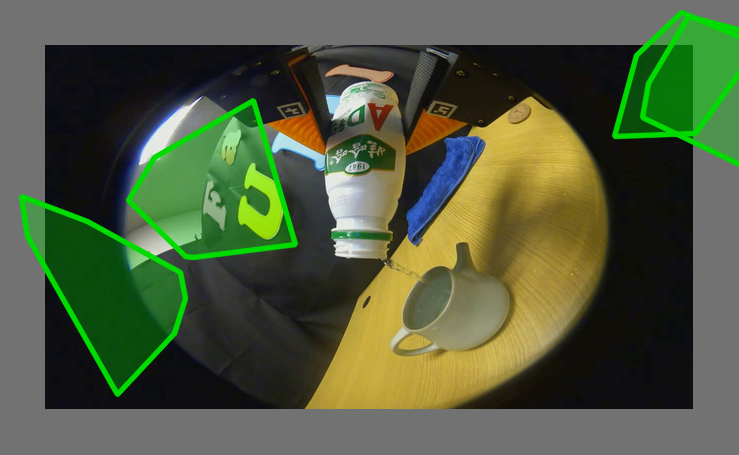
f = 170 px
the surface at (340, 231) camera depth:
9.3cm
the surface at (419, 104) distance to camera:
6.2cm
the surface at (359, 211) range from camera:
9.2cm
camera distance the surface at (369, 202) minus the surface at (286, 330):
-43.2cm
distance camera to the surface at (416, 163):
44.2cm
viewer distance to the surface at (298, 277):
57.8cm
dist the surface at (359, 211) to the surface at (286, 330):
81.9cm
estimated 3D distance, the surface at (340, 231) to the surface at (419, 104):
9.7cm
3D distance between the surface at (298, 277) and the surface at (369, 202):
62.2cm
